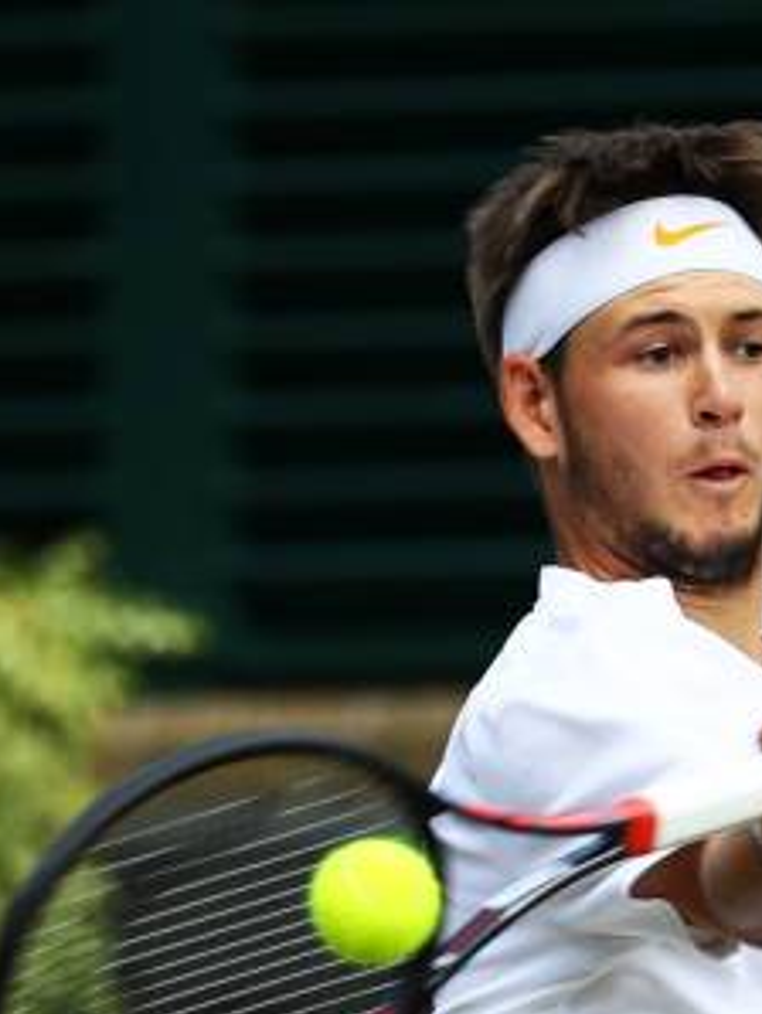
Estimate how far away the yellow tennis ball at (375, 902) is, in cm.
735.5
